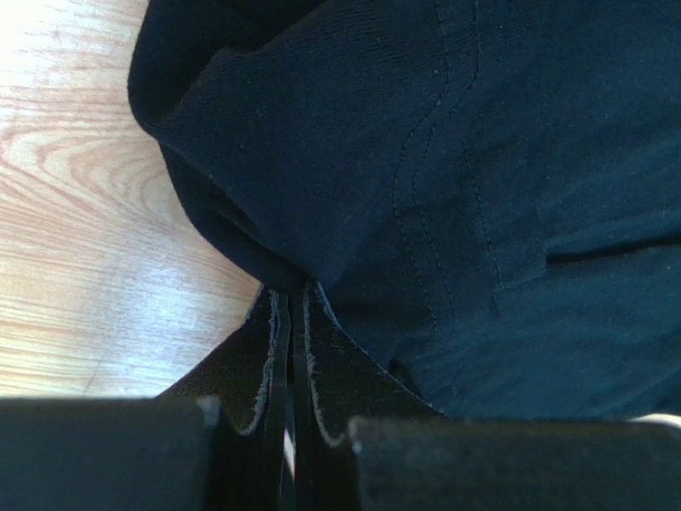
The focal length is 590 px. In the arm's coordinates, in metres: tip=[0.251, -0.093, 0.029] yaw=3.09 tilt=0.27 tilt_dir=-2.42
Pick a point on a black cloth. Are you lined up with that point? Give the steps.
Black cloth: at (498, 96)
Going straight down, the gripper lands at: (277, 233)
Error right in the picture ≈ 0.059 m
Error up in the picture ≈ 0.038 m
Picture right, in the arm's axes = (cos(yaw), sin(yaw)) = (cos(3.09), sin(3.09)) = (-0.999, 0.052)
Picture up, in the arm's axes = (-sin(yaw), cos(yaw)) = (-0.052, -0.999)
Move = error right × picture right + error up × picture up = 0.059 × (-0.999, 0.052) + 0.038 × (-0.052, -0.999) = (-0.061, -0.035) m
Target = tip + move = (0.251, -0.093) + (-0.061, -0.035) = (0.190, -0.128) m
Length of the move = √((-0.061)² + (-0.035)²) = 0.070 m
Lined up (within 0.02 m)? 0.070 ≥ 0.02, so no
